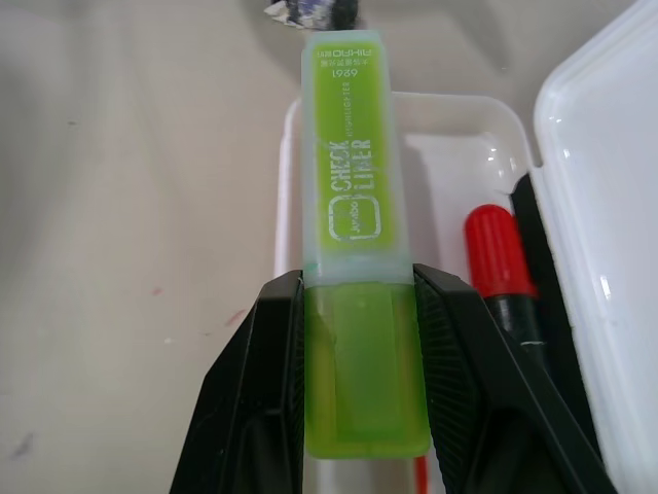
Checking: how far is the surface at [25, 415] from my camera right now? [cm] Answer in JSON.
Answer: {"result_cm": 11.7}
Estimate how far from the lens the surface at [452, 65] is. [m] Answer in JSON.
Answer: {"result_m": 0.186}
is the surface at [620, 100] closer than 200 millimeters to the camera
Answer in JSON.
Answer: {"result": true}
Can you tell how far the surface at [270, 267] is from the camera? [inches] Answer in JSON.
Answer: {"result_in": 5.5}
